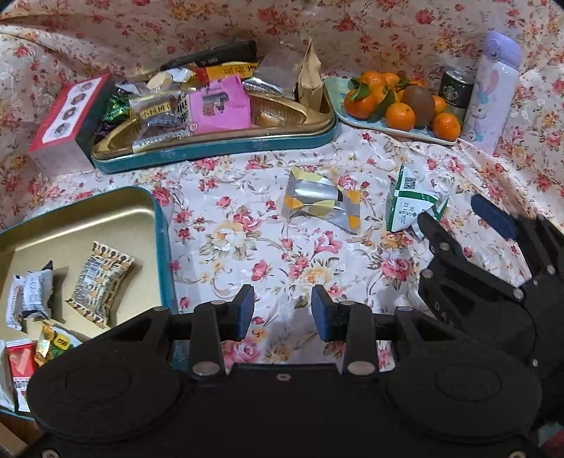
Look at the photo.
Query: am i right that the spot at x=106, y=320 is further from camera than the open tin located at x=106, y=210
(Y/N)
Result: N
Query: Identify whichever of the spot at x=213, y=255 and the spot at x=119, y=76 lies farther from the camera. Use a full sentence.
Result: Of the spot at x=213, y=255 and the spot at x=119, y=76, the more remote from the camera is the spot at x=119, y=76.
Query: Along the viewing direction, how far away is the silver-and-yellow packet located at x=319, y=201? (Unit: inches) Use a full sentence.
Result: The distance between the lens and the silver-and-yellow packet located at x=319, y=201 is 9.1 inches.
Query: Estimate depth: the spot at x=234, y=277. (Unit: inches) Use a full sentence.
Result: The depth at the spot at x=234, y=277 is 8.4 inches.
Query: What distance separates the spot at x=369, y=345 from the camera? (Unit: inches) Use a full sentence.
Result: From the lens, the spot at x=369, y=345 is about 2.7 inches away.
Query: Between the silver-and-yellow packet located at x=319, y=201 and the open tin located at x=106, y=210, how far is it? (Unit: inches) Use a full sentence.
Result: The distance separating the open tin located at x=106, y=210 and the silver-and-yellow packet located at x=319, y=201 is roughly 8.6 inches.
